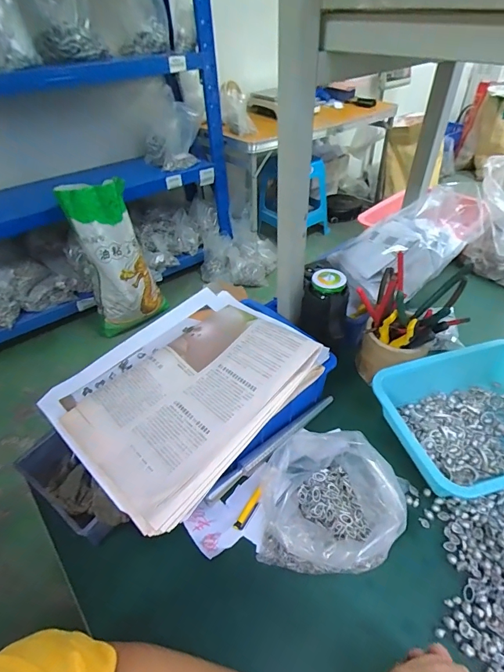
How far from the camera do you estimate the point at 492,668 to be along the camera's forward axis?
1.076 feet

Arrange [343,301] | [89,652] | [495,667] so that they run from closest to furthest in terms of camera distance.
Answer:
[89,652] < [495,667] < [343,301]

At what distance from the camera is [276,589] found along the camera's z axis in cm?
39.3

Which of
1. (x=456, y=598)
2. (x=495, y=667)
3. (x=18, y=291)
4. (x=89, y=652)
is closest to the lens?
(x=89, y=652)

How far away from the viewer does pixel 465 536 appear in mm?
407

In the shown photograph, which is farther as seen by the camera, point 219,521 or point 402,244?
point 402,244

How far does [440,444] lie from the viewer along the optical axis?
491 millimetres

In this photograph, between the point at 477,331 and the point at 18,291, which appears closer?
the point at 477,331

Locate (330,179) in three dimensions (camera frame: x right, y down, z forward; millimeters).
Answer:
(522, -1030, 2397)

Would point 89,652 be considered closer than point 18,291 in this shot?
Yes

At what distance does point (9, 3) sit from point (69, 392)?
1.205 m

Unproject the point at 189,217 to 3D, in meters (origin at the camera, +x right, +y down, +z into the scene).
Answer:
(-0.331, -0.629, 1.952)

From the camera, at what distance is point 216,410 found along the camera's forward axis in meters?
0.438

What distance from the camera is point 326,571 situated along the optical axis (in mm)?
394

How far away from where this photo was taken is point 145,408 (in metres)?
0.454

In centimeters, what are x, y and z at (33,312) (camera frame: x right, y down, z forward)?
(-112.7, -11.8, 191.0)

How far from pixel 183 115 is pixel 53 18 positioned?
55.7cm

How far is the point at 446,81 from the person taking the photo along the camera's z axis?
1.771 ft

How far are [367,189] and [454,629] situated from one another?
264.1 cm

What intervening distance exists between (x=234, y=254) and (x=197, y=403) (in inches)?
64.15

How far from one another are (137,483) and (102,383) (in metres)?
0.165

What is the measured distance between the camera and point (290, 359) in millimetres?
453

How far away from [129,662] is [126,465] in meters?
0.171
